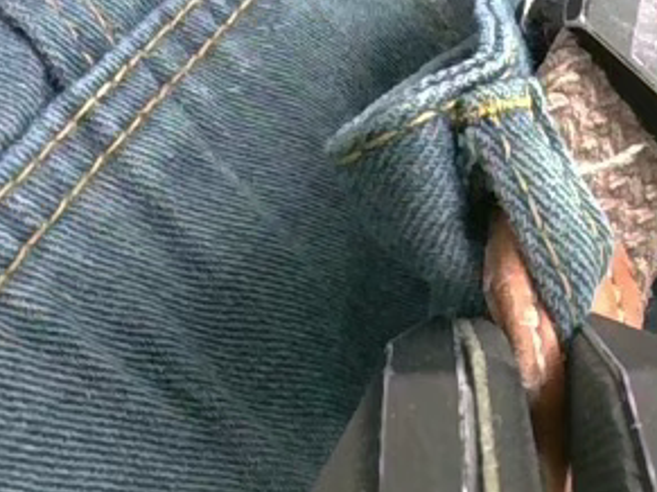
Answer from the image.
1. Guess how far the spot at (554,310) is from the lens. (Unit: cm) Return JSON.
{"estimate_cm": 8.7}
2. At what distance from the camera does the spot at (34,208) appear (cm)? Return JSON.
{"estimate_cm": 11.1}
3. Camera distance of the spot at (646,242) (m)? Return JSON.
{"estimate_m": 0.105}
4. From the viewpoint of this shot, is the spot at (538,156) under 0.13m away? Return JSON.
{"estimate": true}
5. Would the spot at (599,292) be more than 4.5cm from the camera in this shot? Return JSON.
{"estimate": true}
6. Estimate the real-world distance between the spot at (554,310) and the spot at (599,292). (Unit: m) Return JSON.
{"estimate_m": 0.008}
